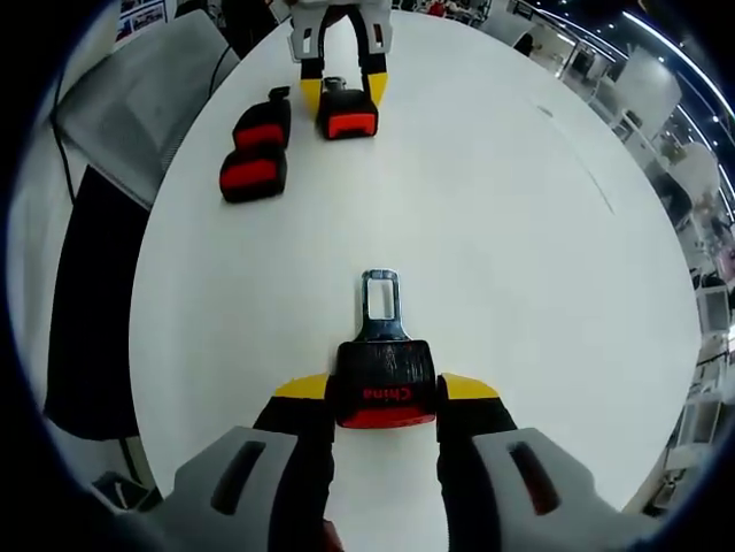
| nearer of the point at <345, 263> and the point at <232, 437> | the point at <232, 437> |
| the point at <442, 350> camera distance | 5 inches |
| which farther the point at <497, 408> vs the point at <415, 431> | the point at <415, 431> |
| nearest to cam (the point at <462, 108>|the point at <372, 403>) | the point at <372, 403> |
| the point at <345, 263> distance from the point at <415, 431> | 4 inches |
